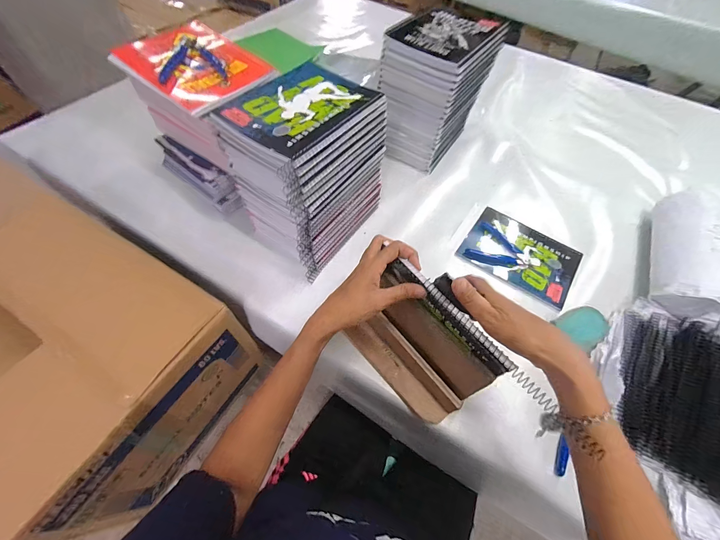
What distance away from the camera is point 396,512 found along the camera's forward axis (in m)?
0.519

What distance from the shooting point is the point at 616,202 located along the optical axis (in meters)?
0.647

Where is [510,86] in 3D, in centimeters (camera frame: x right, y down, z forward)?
(43.0, -52.4, 87.3)

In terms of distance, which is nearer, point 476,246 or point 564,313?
point 564,313

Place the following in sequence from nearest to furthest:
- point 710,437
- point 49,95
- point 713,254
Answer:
point 710,437 < point 713,254 < point 49,95

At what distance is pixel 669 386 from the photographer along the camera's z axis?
437 millimetres

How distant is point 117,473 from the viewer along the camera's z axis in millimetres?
399

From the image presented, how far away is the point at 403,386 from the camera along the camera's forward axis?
0.435m

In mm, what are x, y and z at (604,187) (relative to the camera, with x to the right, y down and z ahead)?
(529, -179, 664)

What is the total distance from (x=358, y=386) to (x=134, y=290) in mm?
393

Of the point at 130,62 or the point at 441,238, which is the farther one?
the point at 441,238

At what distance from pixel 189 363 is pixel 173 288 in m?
0.164

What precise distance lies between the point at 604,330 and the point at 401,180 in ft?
1.474

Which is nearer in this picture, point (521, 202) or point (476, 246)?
point (476, 246)

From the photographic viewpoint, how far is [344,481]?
0.535 m

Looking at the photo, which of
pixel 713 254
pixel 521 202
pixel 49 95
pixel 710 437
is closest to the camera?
pixel 710 437

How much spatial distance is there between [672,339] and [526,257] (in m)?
0.236

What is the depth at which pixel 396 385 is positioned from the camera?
43.9 cm

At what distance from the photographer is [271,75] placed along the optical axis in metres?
0.454

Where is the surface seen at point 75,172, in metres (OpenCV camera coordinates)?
(-0.578, -0.198, 0.624)

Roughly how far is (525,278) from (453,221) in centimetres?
17.0

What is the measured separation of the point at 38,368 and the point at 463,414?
22.74 inches

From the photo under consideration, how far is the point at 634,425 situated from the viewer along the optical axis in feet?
1.365
